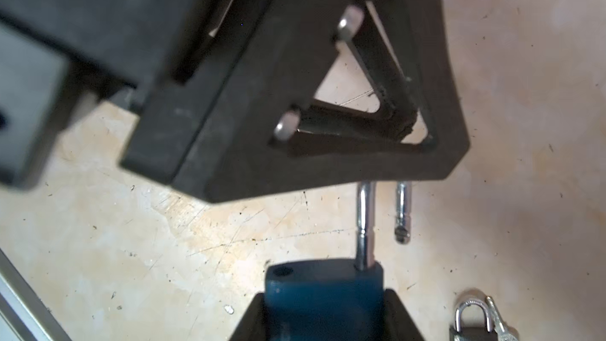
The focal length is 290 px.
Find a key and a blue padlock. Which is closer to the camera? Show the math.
Key: pixel (508, 339), depth ≈ 21.1 cm
Blue padlock: pixel (324, 296), depth ≈ 8.2 cm
Depths: 8.2 < 21.1
Closer to the camera: blue padlock
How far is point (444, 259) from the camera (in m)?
0.22
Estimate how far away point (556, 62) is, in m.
0.22
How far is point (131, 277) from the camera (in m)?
0.22
